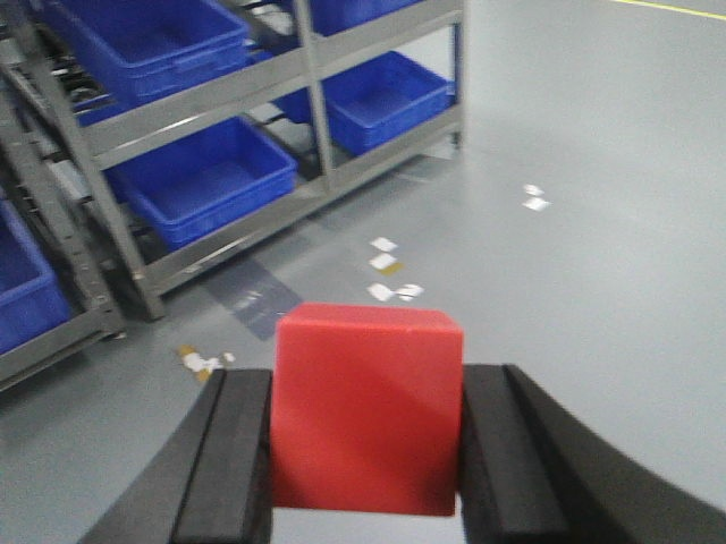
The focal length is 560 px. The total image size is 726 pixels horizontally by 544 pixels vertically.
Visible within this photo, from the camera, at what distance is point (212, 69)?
4.676 ft

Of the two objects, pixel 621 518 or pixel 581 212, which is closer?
pixel 621 518

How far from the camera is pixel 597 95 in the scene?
2.427 metres

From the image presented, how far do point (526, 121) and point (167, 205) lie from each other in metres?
1.493

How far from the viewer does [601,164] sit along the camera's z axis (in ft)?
6.215

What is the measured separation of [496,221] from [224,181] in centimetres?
83.5

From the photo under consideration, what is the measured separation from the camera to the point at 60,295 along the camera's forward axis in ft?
4.280

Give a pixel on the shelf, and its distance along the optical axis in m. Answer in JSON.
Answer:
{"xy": [256, 86], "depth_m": 1.354}

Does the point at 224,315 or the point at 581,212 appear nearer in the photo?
the point at 224,315

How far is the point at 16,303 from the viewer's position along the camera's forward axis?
122.2cm

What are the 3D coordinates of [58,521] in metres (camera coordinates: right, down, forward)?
(-0.652, 0.578, 1.213)

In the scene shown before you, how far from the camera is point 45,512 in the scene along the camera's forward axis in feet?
4.021

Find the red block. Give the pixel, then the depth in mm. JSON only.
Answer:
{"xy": [368, 408], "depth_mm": 103}

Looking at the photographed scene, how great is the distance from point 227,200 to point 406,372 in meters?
1.340

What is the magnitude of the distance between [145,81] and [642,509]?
135.7 centimetres

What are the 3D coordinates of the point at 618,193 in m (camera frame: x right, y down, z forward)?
(0.795, -0.188, 1.747)

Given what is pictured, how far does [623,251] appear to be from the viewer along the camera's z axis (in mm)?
1552

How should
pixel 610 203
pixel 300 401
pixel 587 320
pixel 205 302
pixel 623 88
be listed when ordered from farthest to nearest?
pixel 623 88
pixel 610 203
pixel 205 302
pixel 587 320
pixel 300 401

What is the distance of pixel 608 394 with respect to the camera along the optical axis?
4.226ft
